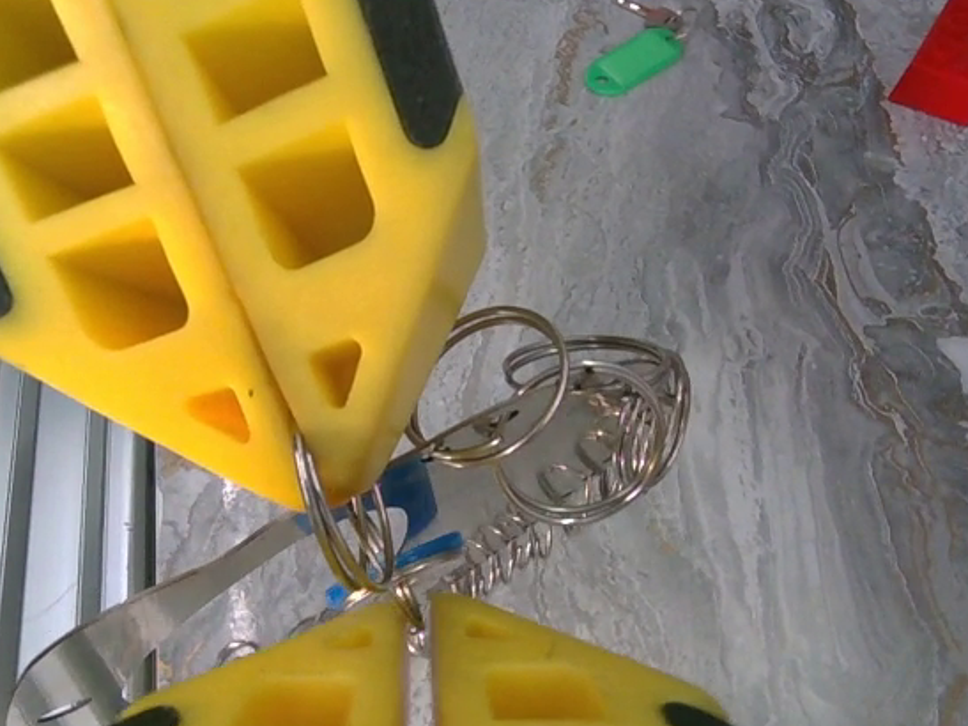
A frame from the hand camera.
Prompt: To crop away whatever lies beyond the red block located at (x=938, y=82), on the side opposite the green key located at (x=652, y=50), which edge of the image would you trim, left or right?
Response: right

Prompt: To slide the green key located at (x=652, y=50) to the horizontal centre of the photo, which way should it move, right or left?
Response: left

